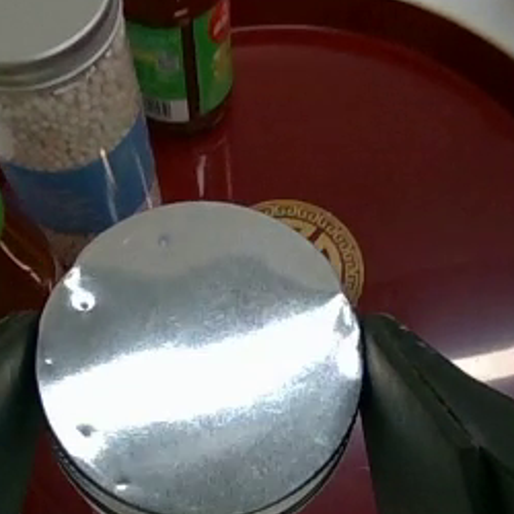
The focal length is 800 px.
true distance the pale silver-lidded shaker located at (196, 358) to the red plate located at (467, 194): 26.9 centimetres
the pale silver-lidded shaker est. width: 5.8 centimetres
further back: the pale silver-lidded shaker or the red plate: The red plate
